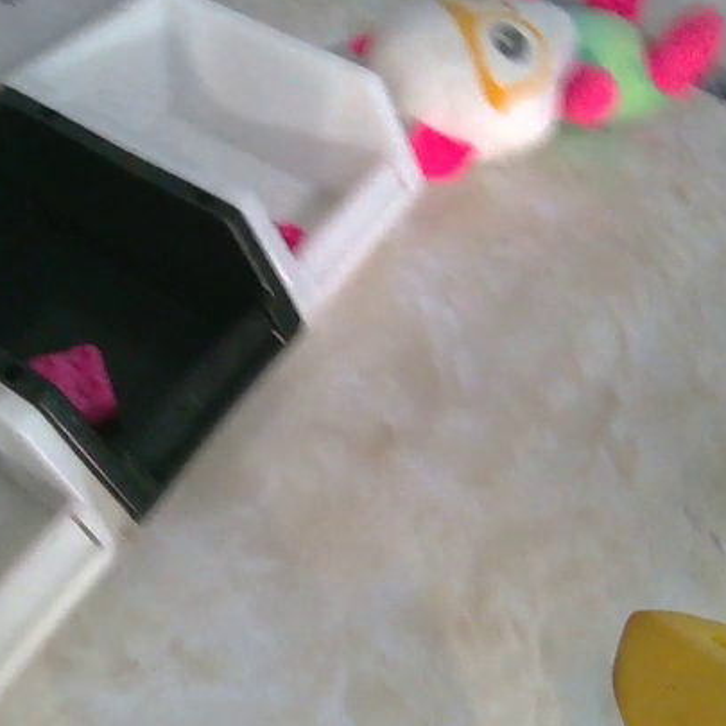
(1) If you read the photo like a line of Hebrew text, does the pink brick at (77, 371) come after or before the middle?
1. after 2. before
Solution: 1
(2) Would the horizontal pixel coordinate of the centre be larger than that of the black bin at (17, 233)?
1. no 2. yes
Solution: 2
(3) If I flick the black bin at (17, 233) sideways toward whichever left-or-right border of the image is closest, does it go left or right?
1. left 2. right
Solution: 1
